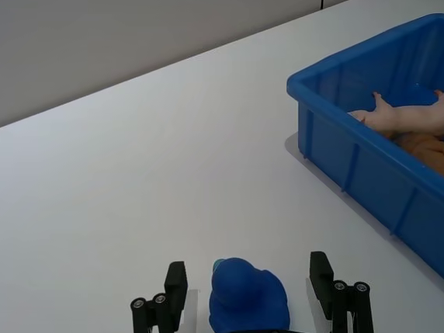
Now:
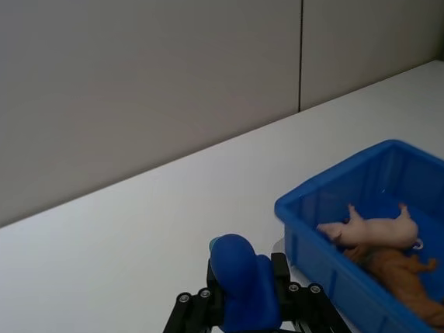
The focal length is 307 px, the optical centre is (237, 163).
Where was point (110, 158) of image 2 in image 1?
[108, 55]
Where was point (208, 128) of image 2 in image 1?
[216, 24]
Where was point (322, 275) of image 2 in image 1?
[341, 159]
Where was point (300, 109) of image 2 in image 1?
[322, 7]
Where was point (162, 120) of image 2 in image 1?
[163, 10]
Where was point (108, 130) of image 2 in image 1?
[102, 19]
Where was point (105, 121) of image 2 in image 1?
[97, 7]
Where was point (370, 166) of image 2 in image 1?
[405, 46]
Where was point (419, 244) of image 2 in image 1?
out of view
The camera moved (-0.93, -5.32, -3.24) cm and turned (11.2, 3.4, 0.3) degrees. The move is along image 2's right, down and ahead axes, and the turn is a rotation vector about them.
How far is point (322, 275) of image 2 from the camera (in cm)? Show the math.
Match in image 1: (341, 159)
Lens distortion: small
Corrected for the turn = (341, 159) rotated by (-11.2, -3.4, -0.3) degrees = (323, 219)
Disparity in y = 219 - 275 = -56 px
Pixels from centre = 219 - 163 = 56 px
Depth = (focal length * move down - pixels from centre * move ahead) / disparity = (307 * (-5.32) - 56 * (-3.24)) / (-56) = (-1633.24 - (-181.44)) / (-56) = -1451.8 / (-56) = 25.9 cm
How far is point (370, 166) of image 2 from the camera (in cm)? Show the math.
Match in image 1: (405, 46)
Lens distortion: small
Corrected for the turn = (405, 46) rotated by (-11.2, -3.4, -0.3) degrees = (374, 112)
Disparity in y = 112 - 166 = -54 px
Pixels from centre = 112 - 163 = -51 px
Depth = (focal length * move down - pixels from centre * move ahead) / disparity = (307 * (-5.32) - (-51) * (-3.24)) / (-54) = (-1633.24 - 165.24) / (-54) = -1798.48 / (-54) = 33.3 cm
